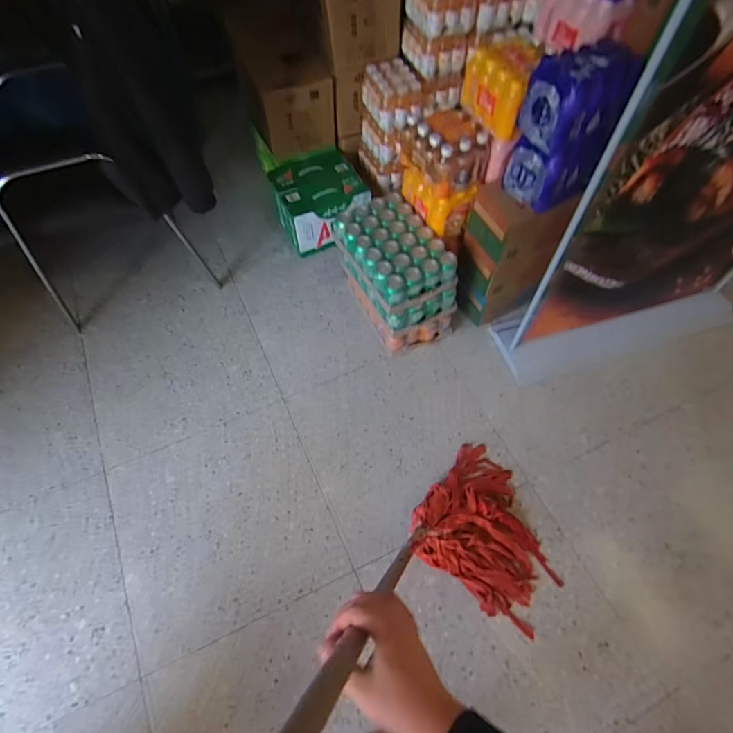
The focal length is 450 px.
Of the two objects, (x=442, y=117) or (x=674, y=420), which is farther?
(x=674, y=420)

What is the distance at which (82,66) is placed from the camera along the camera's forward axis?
1.167m

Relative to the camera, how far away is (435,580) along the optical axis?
1.316m

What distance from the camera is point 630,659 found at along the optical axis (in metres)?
1.228

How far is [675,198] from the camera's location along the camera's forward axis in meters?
1.249

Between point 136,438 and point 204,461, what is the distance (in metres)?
0.271

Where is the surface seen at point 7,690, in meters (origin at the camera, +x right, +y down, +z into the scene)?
(-0.977, 0.883, 1.225)

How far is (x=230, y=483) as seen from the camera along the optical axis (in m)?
1.476

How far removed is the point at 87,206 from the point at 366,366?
1210 mm

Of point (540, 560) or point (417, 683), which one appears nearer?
point (417, 683)

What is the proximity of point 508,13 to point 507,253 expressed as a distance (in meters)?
0.913

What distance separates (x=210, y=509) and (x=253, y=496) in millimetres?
140

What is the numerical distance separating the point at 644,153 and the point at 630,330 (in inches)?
33.86

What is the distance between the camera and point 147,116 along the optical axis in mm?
1301

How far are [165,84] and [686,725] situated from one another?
2247 millimetres

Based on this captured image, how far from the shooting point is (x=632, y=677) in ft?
3.963

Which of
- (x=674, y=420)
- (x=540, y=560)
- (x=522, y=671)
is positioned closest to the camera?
(x=522, y=671)

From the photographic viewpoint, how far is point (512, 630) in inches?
49.54

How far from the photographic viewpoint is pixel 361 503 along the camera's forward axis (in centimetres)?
144.6

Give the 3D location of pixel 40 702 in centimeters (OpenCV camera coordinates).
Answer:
(-87.6, 90.4, 120.8)

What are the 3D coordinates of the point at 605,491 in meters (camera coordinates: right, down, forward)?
(0.786, 0.411, 1.475)

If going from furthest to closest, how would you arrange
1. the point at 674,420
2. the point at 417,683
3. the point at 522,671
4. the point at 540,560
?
1. the point at 674,420
2. the point at 540,560
3. the point at 522,671
4. the point at 417,683

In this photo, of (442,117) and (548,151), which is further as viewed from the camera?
(442,117)
